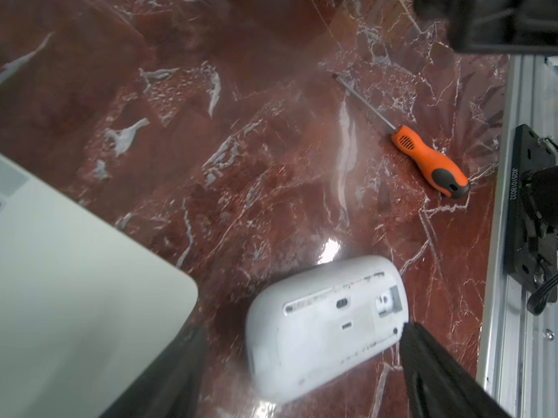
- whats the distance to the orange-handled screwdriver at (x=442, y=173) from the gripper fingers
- 20.0 cm.
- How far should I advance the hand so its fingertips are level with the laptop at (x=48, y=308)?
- 2.0 cm.
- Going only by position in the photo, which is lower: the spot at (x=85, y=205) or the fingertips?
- The fingertips.
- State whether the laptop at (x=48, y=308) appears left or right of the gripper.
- Left.
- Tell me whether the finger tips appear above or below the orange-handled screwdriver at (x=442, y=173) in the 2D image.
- Below.
